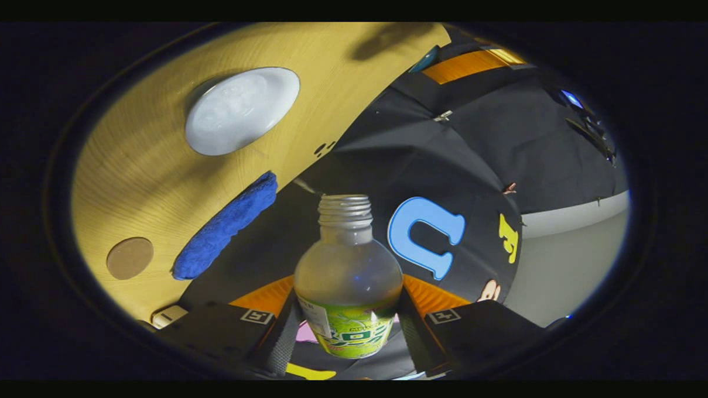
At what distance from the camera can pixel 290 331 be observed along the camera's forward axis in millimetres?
67

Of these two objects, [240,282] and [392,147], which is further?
[392,147]

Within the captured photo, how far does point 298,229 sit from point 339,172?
0.249 m

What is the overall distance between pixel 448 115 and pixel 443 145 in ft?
0.532

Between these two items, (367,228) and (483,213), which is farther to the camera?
(483,213)

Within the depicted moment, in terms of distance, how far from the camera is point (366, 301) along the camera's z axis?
0.074 meters

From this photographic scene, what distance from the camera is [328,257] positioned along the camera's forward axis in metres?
0.085

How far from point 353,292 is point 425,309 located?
0.127 ft

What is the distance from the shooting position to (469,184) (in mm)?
570

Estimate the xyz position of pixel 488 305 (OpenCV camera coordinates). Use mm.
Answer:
(69, 60, 59)

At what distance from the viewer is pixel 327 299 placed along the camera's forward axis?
2.91 inches

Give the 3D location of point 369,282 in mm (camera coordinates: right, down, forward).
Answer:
(8, 44, 78)

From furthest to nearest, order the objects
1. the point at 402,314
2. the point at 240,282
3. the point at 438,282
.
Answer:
the point at 438,282, the point at 240,282, the point at 402,314

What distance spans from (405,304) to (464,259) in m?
0.617

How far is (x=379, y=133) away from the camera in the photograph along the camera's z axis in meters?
0.605

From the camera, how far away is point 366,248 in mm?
89

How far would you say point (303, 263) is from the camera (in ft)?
0.297
